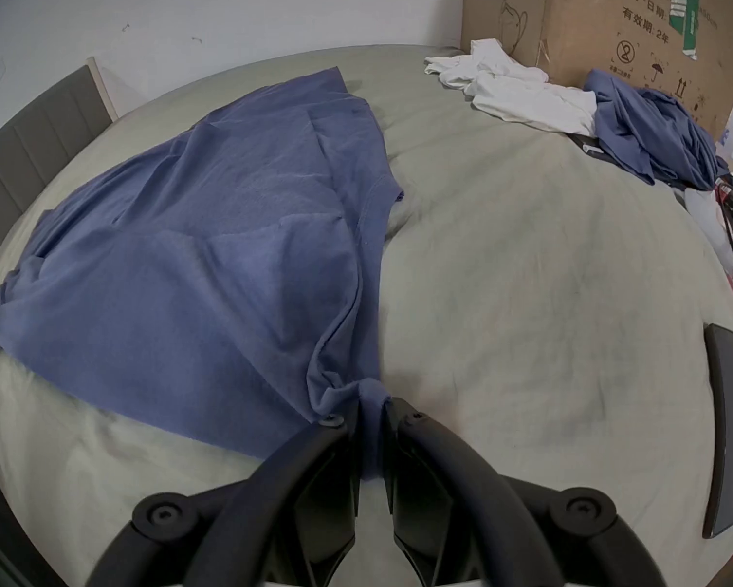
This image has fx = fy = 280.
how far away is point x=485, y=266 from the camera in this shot That's 141 millimeters.
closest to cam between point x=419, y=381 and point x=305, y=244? The closer one is point x=419, y=381.
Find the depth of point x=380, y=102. Depth: 284 millimeters.
